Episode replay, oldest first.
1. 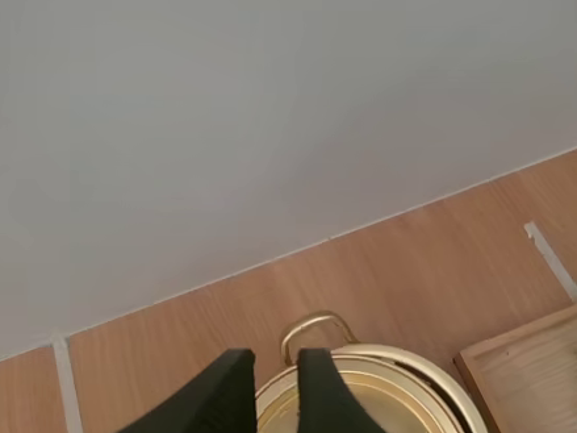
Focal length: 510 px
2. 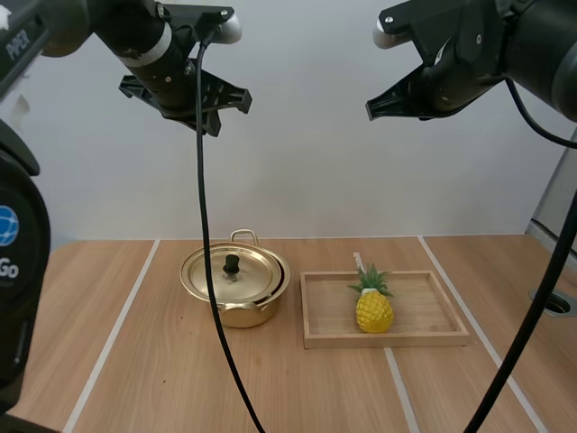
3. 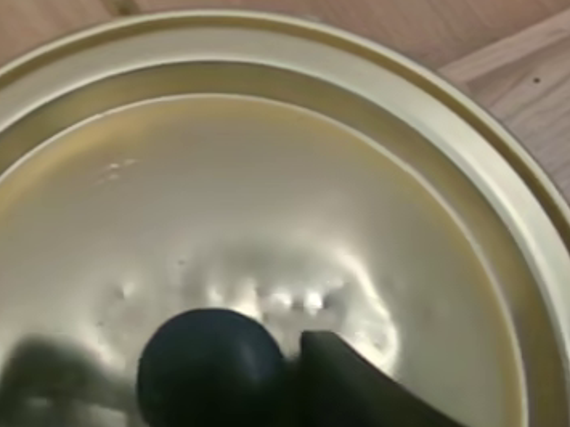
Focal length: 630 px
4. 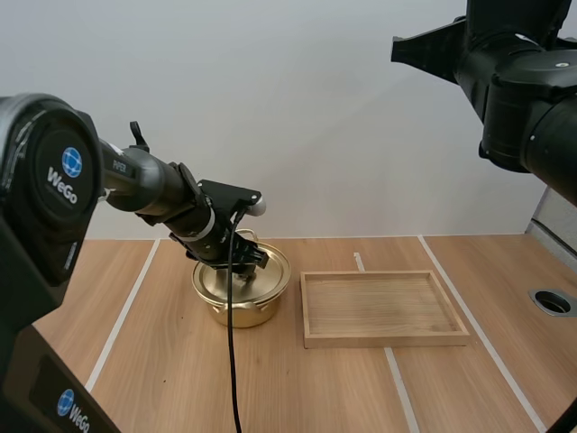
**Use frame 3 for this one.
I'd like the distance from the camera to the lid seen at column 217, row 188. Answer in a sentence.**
The camera sees the lid seen at column 217, row 188 at a depth of 14.3 cm.

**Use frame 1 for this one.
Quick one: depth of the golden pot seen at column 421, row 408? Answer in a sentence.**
The golden pot seen at column 421, row 408 has a depth from the camera of 35.0 cm.

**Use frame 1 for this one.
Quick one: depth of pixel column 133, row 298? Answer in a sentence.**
The estimated depth of pixel column 133, row 298 from the camera is 46.6 cm.

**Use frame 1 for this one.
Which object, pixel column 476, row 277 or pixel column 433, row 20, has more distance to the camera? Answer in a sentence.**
Seen from the camera, of pixel column 476, row 277 and pixel column 433, row 20 the further one is pixel column 476, row 277.

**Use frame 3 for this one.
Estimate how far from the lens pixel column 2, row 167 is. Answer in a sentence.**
Measured from the camera, pixel column 2, row 167 is 13.8 cm away.

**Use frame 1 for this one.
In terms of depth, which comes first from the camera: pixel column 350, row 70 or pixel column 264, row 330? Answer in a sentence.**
In the depth comparison of pixel column 350, row 70 and pixel column 264, row 330, the closer one is pixel column 350, row 70.

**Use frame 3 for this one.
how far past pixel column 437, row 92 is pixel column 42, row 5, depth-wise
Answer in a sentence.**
Pixel column 42, row 5 sits deeper in the scene than pixel column 437, row 92, by 7.9 cm.

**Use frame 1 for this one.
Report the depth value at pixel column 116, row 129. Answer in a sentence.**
Pixel column 116, row 129 sits 28.2 cm from the camera.

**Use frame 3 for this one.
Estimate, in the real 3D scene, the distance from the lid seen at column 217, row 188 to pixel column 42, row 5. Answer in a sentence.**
The real-world distance between the lid seen at column 217, row 188 and pixel column 42, row 5 is approximately 13.8 cm.

